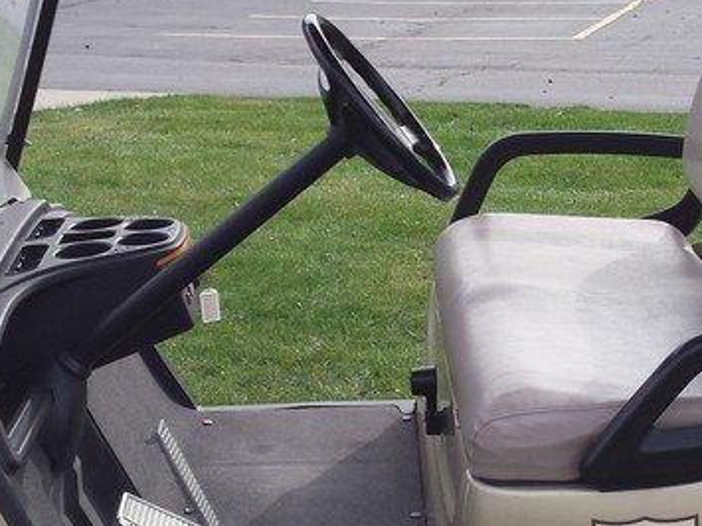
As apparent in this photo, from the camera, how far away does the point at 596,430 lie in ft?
8.20

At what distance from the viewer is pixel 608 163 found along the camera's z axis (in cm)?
733

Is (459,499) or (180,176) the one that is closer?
(459,499)

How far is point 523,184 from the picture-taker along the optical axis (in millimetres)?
6860

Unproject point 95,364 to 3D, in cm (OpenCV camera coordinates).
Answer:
(-46, 18, 287)

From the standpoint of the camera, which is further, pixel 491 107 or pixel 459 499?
pixel 491 107

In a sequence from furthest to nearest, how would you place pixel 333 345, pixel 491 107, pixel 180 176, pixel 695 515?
pixel 491 107 > pixel 180 176 > pixel 333 345 > pixel 695 515

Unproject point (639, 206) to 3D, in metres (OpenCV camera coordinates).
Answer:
(1.21, -0.24, 6.43)

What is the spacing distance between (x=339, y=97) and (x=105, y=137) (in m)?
5.57

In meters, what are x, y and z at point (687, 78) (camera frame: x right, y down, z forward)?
(2.27, -1.25, 10.35)

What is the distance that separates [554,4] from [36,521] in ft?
43.8

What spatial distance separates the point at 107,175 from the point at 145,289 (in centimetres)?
460

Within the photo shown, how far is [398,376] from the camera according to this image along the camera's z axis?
4.68 m

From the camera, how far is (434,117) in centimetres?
859

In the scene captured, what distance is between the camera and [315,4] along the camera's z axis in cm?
1645

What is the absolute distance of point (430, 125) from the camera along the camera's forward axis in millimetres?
8330

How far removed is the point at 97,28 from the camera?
47.0 ft

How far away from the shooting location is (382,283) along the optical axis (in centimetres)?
561

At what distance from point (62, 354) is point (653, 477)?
3.57ft

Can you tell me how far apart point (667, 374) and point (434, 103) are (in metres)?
6.79

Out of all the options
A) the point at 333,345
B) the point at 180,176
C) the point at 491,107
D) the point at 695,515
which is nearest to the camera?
the point at 695,515

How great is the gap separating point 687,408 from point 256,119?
650 centimetres
